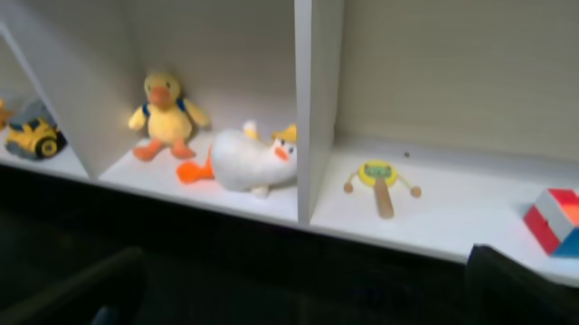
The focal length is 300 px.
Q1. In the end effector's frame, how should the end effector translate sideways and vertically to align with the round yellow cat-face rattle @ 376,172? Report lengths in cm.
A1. right: 11.5 centimeters / down: 12.4 centimeters

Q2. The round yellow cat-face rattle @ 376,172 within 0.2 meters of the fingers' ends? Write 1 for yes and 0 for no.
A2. 0

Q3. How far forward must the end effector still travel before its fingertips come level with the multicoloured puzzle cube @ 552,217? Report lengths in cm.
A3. 17.4 centimeters

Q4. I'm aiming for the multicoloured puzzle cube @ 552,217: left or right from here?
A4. right

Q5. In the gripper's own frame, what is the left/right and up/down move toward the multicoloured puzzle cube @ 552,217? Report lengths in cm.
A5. right: 26.6 centimeters / down: 11.2 centimeters

